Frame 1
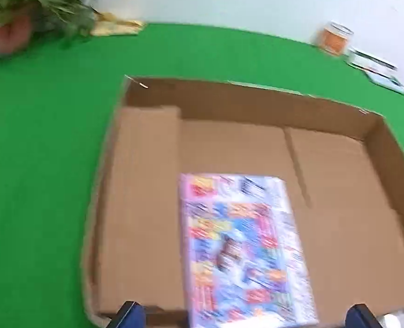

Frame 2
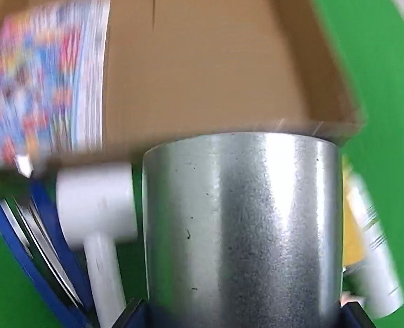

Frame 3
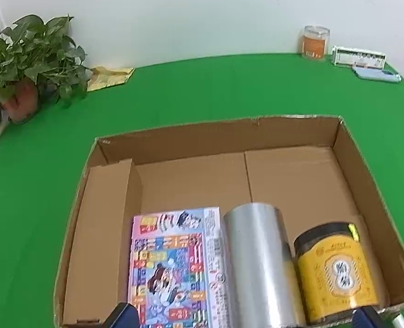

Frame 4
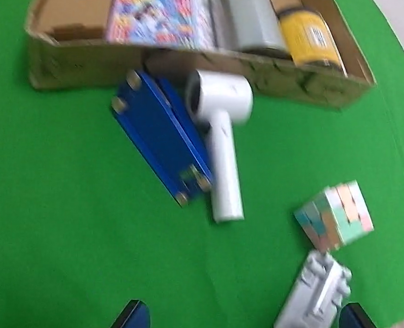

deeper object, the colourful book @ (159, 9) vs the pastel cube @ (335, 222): the colourful book
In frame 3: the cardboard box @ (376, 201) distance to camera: 34.8 cm
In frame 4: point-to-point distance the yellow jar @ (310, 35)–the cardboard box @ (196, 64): 14.7 cm
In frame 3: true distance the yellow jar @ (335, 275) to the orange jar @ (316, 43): 75.0 cm
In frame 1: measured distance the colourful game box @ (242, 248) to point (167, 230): 8.4 cm
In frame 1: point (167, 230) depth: 25.9 cm
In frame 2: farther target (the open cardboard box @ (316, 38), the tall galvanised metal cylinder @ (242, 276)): the open cardboard box
